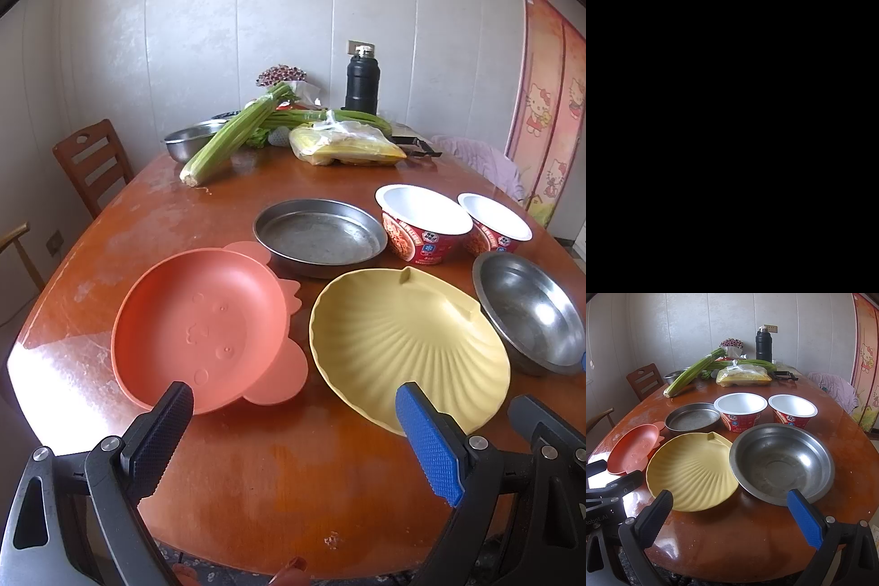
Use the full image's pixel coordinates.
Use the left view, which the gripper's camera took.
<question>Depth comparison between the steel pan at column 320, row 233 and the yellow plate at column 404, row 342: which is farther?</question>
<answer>the steel pan</answer>
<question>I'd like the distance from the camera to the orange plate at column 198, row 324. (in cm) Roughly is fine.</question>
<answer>21cm</answer>
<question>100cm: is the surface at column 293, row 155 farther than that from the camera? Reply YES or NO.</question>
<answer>NO</answer>
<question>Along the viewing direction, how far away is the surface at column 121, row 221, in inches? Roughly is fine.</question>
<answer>14in</answer>
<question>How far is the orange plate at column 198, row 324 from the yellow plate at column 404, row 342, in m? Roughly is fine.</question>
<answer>0.16m</answer>
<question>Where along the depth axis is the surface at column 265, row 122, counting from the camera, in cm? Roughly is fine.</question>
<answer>54cm</answer>
